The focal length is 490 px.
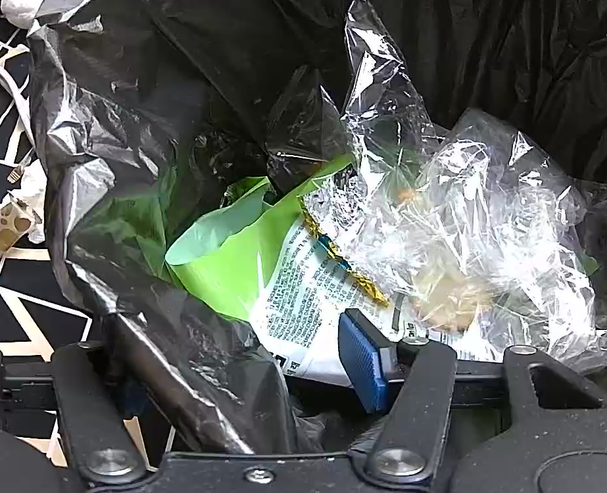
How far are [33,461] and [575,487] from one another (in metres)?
0.075

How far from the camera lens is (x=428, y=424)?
0.073 meters

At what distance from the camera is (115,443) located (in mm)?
65

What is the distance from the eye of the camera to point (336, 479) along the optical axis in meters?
0.062

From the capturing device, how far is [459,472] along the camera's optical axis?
6.1 cm

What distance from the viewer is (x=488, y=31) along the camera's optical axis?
219 mm

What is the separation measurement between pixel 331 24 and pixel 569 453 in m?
0.218

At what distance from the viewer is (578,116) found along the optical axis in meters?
0.219

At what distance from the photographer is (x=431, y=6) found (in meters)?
0.218

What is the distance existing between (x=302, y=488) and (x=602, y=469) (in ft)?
0.144

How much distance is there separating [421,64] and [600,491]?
22.9cm

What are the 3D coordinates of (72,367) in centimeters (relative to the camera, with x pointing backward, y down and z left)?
(-8.4, 2.4, 4.3)

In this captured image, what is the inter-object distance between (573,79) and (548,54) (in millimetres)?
18

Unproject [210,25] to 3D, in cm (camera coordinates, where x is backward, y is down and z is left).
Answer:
(-18.5, -9.0, 3.7)

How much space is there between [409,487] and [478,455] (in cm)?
1.2

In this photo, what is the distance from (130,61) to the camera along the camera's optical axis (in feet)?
0.461

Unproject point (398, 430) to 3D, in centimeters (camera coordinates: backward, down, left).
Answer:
(-7.2, 2.9, -1.5)

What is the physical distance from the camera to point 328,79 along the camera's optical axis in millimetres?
245
